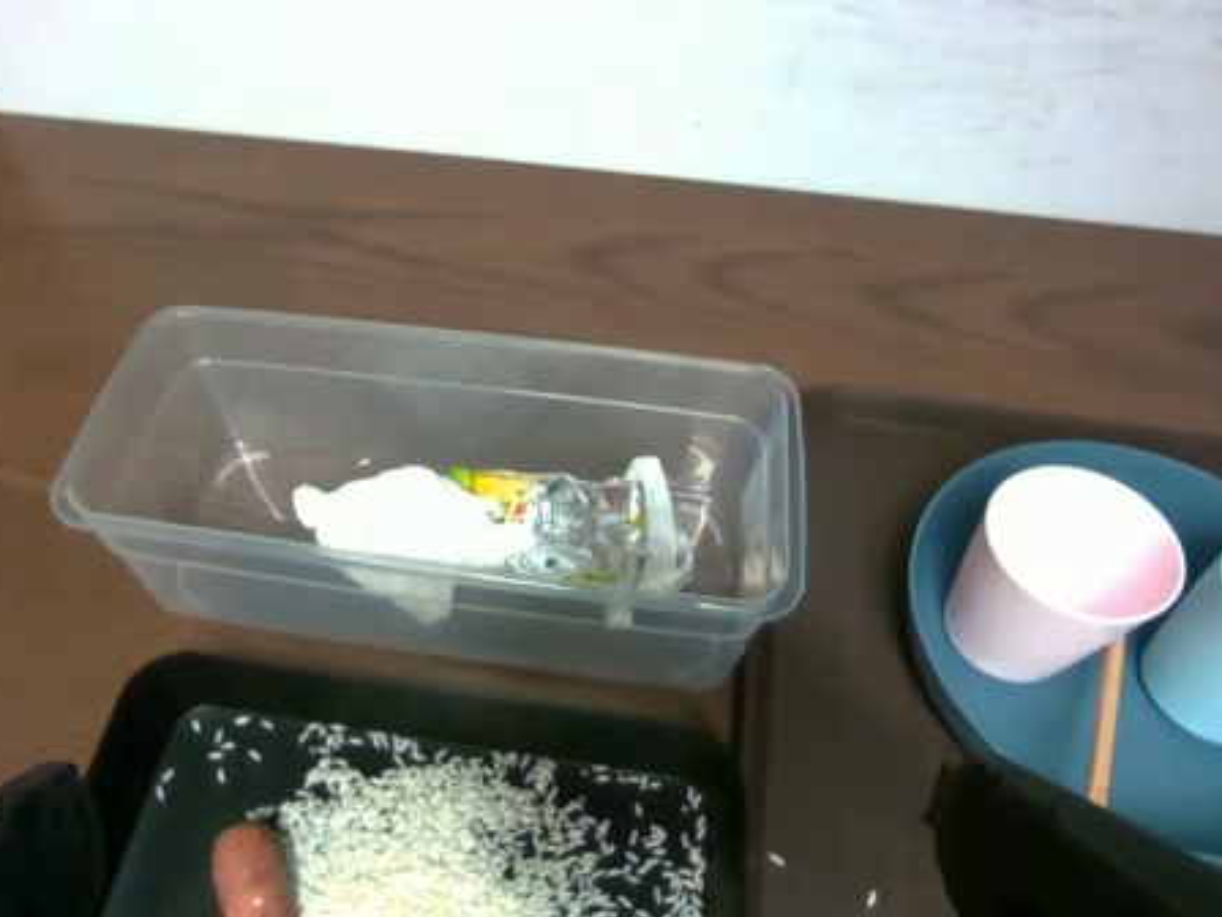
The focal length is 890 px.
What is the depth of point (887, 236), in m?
0.609
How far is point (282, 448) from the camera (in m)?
0.503
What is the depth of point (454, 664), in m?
0.432
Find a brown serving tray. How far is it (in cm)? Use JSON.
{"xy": [846, 746], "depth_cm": 40.1}
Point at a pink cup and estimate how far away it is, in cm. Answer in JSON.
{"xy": [1070, 571], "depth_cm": 38.8}
